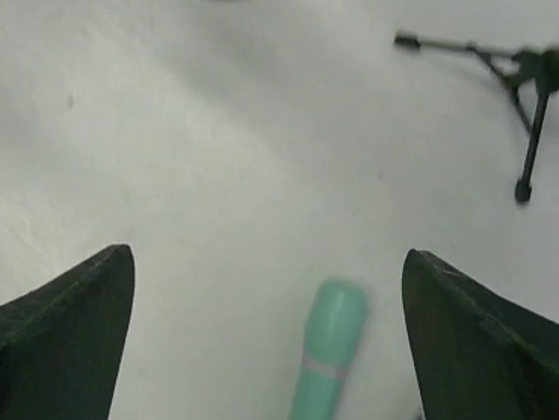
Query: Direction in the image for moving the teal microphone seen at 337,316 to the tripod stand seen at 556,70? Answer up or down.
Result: up
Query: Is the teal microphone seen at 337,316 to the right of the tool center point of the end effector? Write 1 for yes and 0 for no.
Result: 1
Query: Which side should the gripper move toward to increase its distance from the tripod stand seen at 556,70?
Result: left
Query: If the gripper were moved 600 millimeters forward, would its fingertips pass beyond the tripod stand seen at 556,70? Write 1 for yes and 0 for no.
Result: 1
